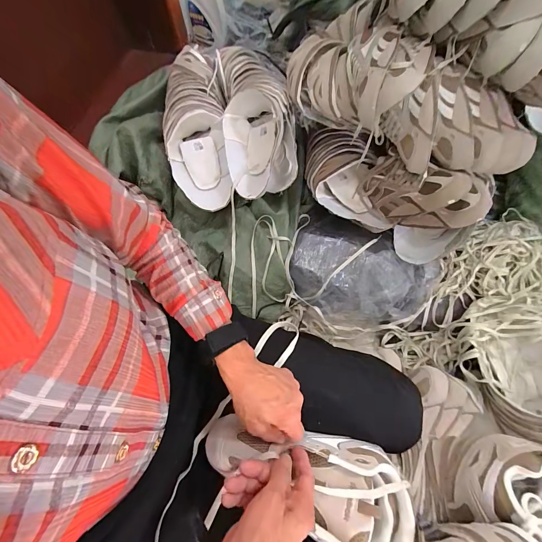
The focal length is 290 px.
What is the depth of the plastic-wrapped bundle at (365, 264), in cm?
74.0
